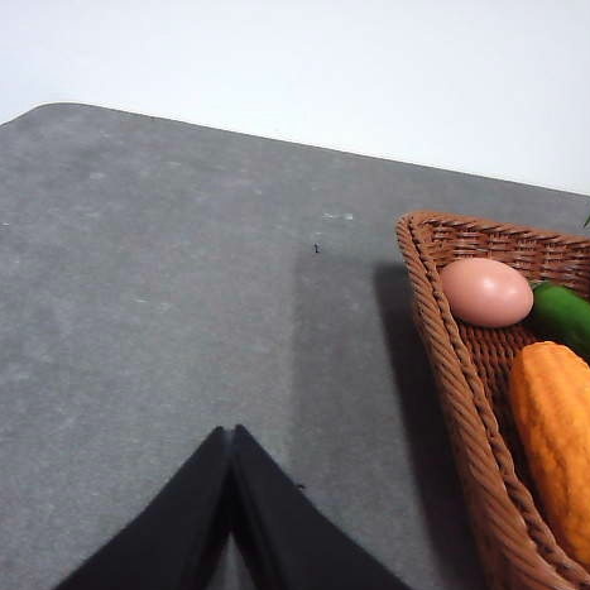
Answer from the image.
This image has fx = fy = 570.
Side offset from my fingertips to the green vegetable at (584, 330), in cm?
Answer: 22.3 centimetres to the right or so.
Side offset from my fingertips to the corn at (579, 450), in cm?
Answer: 14.6 centimetres to the right or so.
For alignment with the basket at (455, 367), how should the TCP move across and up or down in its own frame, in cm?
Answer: It's 10.3 centimetres to the right and 5.0 centimetres down.
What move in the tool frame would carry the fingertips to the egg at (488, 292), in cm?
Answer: Using the gripper's own axes, the move from the fingertips to the egg at (488, 292) is 17.0 centimetres to the right, 5.6 centimetres down and 25.8 centimetres forward.
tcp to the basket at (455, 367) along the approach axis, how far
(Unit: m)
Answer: Close to 0.135 metres.
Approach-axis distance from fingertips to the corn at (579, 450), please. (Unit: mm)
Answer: Approximately 102 millimetres.
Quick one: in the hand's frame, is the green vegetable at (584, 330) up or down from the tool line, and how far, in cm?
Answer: Go 7.3 centimetres down.
